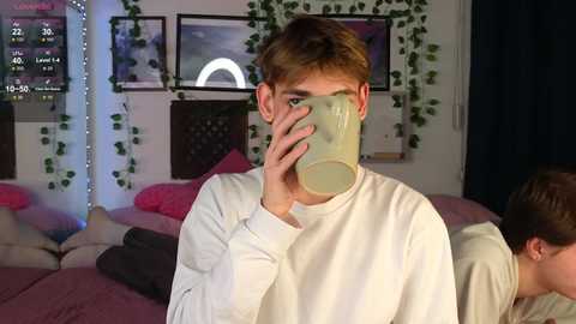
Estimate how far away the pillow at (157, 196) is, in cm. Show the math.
Edges: (134, 204), (182, 184)
Physical size ≈ 27.9 cm
Size in the image = sqrt((182 - 134)^2 + (204 - 184)^2) = 52 px
Focal length ≈ 570 px
Distance from the camera = focal length * physical size / size in the image = 570 * 27.9 / 52 = 305.8 cm
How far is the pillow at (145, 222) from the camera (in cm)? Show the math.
Edges: (108, 210), (180, 228)
Physical size ≈ 37.0 cm
Size in the image = sqrt((180 - 108)^2 + (228 - 210)^2) = 74 px
Distance from the camera = focal length * physical size / size in the image = 570 * 37.0 / 74 = 285.0 cm
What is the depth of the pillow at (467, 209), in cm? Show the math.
Edges: (435, 207), (499, 218)
Physical size ≈ 35.1 cm
Size in the image = sqrt((499 - 435)^2 + (218 - 207)^2) = 65 px
Distance from the camera = focal length * physical size / size in the image = 570 * 35.1 / 65 = 307.8 cm
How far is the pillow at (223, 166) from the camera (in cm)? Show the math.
Edges: (192, 182), (252, 165)
Physical size ≈ 35.0 cm
Size in the image = sqrt((252 - 192)^2 + (182 - 165)^2) = 62 px
Distance from the camera = focal length * physical size / size in the image = 570 * 35.0 / 62 = 321.8 cm
